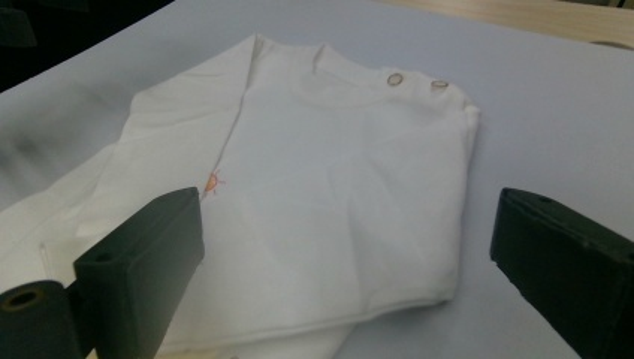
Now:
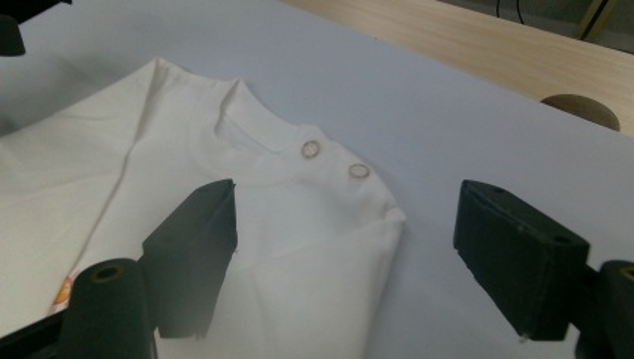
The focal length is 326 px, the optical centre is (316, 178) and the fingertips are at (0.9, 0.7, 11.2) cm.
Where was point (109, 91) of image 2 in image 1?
[220, 57]
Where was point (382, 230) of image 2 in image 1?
[464, 116]
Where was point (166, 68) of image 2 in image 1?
[262, 40]
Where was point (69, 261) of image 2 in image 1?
[211, 164]
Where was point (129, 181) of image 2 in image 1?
[246, 113]
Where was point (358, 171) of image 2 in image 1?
[439, 83]
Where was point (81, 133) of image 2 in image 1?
[202, 85]
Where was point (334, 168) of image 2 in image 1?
[417, 87]
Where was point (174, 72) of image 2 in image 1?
[268, 44]
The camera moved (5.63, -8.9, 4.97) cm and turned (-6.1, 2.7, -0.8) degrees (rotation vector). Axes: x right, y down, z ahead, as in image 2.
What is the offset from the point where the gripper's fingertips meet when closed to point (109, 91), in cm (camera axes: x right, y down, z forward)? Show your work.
Same point in image 1: (220, 57)
Lens distortion: small
Without the rotation = (220, 57) rotated by (6.1, -2.7, 0.8) degrees = (200, 12)
Disparity in x = 200 - 109 = 91 px
Pixels from centre = 200 - 316 = -116 px
Depth = (focal length * move right - pixels from centre * move ahead) / disparity = (326 * 5.63 - (-116) * 4.97) / 91 = (1835.38 - (-576.52)) / 91 = 2411.9 / 91 = 26.5 cm
Right of the camera = (x - centre x) * depth / focal length = (109 - 316) * 26.5 / 326 = -16.8 cm
Down from the camera = (y - centre y) * depth / focal length = (91 - 178) * 26.5 / 326 = -7.1 cm
From the fingertips = (right, down, depth) - fingertips = (-16.8, -7.1, 26.5) - (0.9, 0.7, 11.2) = (-17.7, -7.8, 15.3) cm
Between the fingers? no
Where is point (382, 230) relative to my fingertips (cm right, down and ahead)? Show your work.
Same point in image 1: (464, 116)
Lens distortion: small
Without the rotation = (464, 116) rotated by (6.1, -2.7, 0.8) degrees = (450, 83)
Disparity in y = 83 - 230 = -147 px
Pixels from centre = 83 - 178 = -95 px
Depth = (focal length * move down - pixels from centre * move ahead) / disparity = (326 * (-8.9) - (-95) * 4.97) / (-147) = (-2901.4 - (-472.15)) / (-147) = -2429.25 / (-147) = 16.5 cm
Right of the camera = (x - centre x) * depth / focal length = (382 - 316) * 16.5 / 326 = 3.3 cm
Down from the camera = (y - centre y) * depth / focal length = (230 - 178) * 16.5 / 326 = 2.6 cm
From the fingertips = (right, down, depth) - fingertips = (3.3, 2.6, 16.5) - (0.9, 0.7, 11.2) = (2.4, 1.9, 5.3) cm
Between the fingers? no
